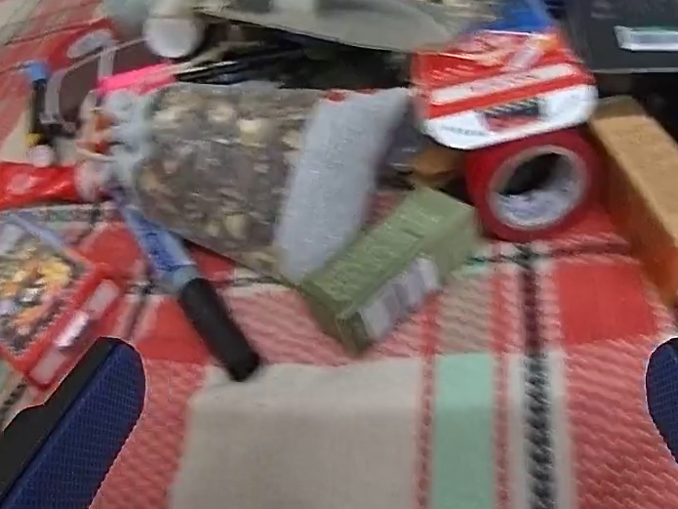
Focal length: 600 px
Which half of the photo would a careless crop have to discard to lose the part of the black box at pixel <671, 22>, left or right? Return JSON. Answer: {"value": "right"}
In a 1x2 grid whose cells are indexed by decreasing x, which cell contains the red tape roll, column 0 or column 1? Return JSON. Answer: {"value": "column 0"}
